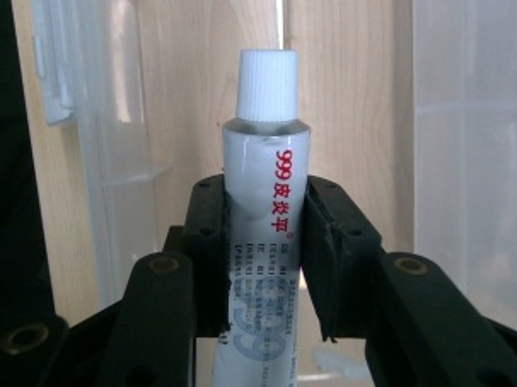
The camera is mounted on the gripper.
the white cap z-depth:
8.8 centimetres
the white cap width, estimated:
1.4 centimetres
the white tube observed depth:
8.7 centimetres
